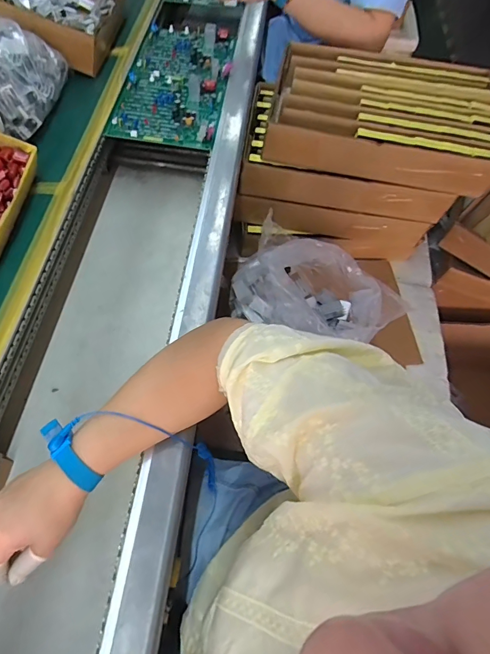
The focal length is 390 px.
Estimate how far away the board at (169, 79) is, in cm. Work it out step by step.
Endpoints: (184, 25), (159, 144)
Actual size ≈ 23.1 cm
Apparent size = √((184 − 159)² + (144 − 25)²) = 122 px
Distance from the camera = focal length × actual size ÷ apparent size = 390 × 23.1 ÷ 122 = 73.8 cm
